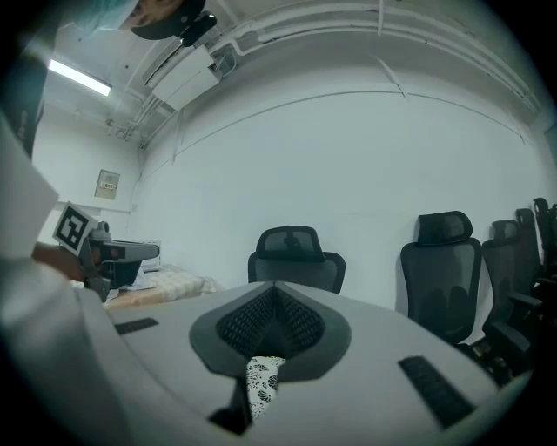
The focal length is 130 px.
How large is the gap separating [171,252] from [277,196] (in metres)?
1.365

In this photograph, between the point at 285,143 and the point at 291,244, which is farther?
the point at 285,143

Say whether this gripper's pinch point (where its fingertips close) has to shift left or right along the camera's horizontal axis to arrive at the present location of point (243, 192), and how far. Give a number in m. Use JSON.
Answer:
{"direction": "left", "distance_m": 0.241}

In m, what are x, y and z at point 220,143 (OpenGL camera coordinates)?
(-0.545, 0.739, -1.104)

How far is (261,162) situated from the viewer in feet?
2.961

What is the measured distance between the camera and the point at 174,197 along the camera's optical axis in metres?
1.318

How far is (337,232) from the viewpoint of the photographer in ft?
2.231

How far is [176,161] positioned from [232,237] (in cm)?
146.9

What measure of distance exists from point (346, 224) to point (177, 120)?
8.786 ft

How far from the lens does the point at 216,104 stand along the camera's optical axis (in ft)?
4.206

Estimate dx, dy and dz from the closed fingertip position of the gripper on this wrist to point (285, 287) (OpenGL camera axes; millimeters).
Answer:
(13, 0, 11)

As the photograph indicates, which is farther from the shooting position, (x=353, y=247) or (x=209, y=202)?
(x=209, y=202)

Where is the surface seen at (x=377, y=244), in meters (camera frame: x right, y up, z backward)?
(0.527, -0.127, -0.594)

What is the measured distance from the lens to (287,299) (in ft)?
0.288

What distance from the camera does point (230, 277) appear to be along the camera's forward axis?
899 mm

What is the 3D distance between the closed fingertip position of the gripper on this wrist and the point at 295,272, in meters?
0.580

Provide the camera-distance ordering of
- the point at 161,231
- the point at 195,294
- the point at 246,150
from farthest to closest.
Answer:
the point at 161,231 > the point at 246,150 > the point at 195,294

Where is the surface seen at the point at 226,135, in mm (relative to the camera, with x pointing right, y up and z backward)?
(-485, 811, -1089)

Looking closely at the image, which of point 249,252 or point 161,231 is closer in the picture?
point 249,252

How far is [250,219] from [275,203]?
0.686ft

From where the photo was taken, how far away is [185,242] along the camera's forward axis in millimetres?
1142

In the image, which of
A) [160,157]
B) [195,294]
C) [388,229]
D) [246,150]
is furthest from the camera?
[160,157]

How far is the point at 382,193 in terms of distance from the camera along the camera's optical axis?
0.606 metres

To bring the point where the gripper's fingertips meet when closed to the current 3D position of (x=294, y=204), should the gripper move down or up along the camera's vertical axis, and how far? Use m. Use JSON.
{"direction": "up", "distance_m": 0.149}

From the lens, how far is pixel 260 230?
2.776 feet

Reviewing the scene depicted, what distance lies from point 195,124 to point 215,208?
142.1 centimetres

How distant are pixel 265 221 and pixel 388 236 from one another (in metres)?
0.724
